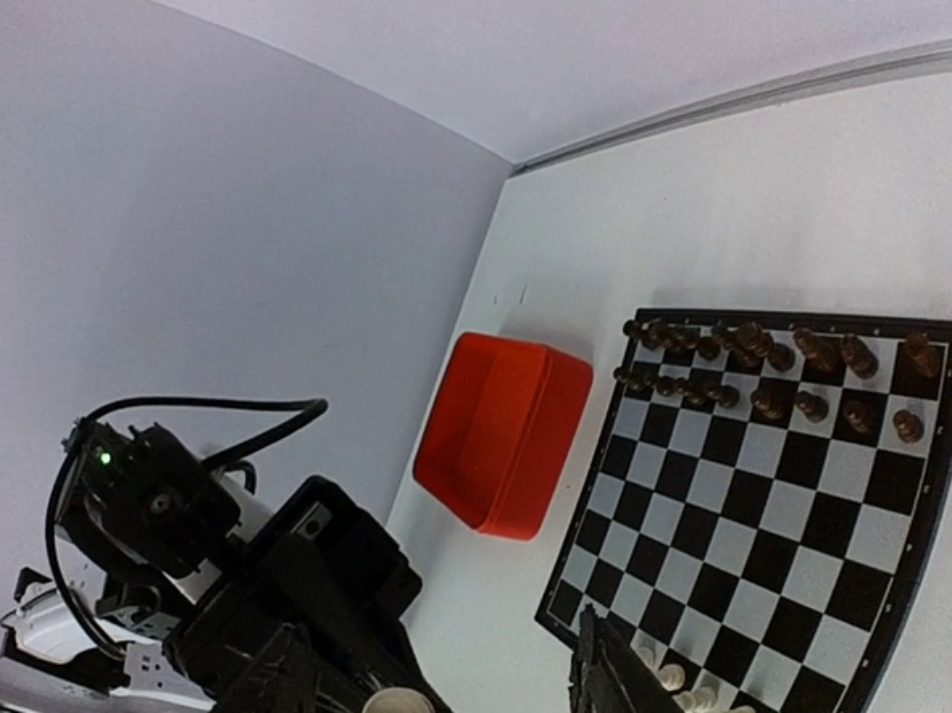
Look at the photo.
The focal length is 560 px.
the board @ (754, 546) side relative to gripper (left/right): Right
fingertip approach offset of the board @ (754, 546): 6.0 in
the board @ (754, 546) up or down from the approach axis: Down
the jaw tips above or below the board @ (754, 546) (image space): Below
